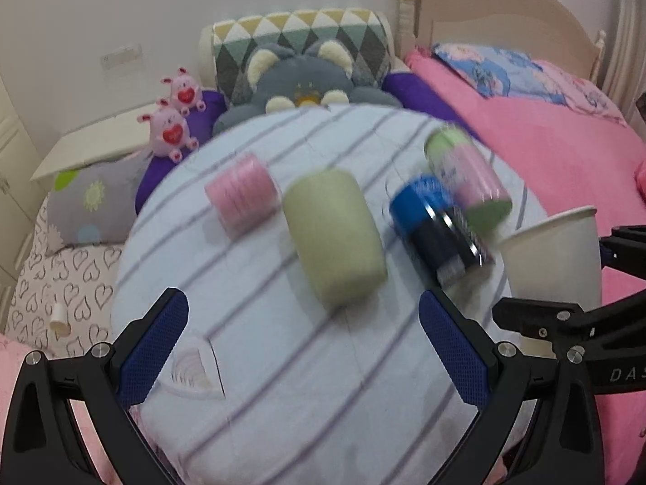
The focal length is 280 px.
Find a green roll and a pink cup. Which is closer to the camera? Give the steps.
Green roll: pixel (331, 225), depth ≈ 22.1 cm
Pink cup: pixel (243, 194), depth ≈ 28.0 cm
Compare the depths: 22.1 < 28.0
Closer to the camera: green roll
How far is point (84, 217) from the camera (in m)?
0.81
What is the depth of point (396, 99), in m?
0.83
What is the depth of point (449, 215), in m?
0.22
